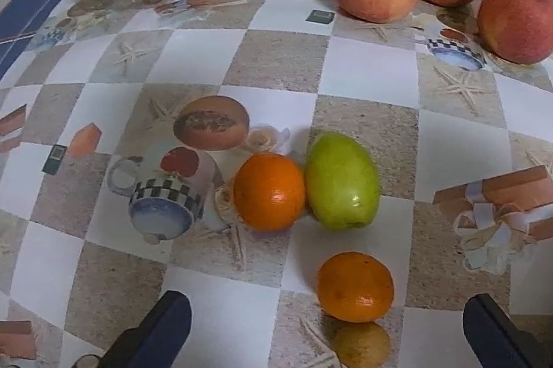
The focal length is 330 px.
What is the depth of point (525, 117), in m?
0.207
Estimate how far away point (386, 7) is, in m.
0.218
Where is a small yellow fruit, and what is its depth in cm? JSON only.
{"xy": [361, 345], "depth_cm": 13.8}
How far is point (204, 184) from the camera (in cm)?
18.6
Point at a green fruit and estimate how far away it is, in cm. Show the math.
Pixel: (340, 174)
Edge pixels: (334, 132), (349, 228)
Size in pixels = √((349 - 334)² + (228 - 132)²) = 97 px
Physical size ≈ 4.9 cm
Distance = focal length · physical size / size in pixels = 330 · 4.9 / 97 = 16.7 cm
